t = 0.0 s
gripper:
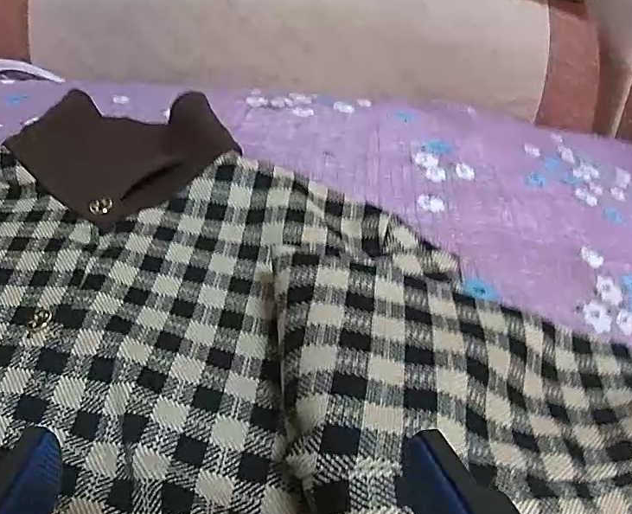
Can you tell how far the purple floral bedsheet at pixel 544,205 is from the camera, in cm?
~41.5 centimetres

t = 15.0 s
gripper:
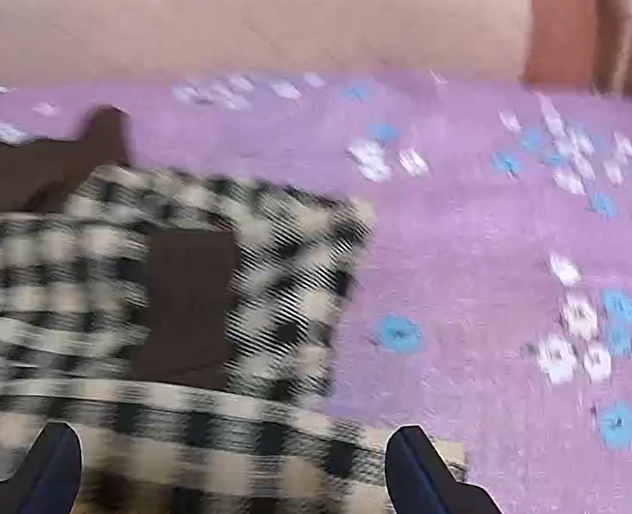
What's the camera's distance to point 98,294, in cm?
~22.6 centimetres

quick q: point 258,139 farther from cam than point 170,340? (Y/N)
Y

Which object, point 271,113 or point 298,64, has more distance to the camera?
Point 298,64

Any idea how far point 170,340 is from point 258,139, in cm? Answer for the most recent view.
~22.2 centimetres

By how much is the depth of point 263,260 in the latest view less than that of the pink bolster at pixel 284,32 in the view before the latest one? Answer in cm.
31.5 centimetres

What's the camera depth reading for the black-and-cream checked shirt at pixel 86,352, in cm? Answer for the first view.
~22.7 centimetres

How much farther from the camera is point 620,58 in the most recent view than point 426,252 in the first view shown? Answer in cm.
17.8 centimetres

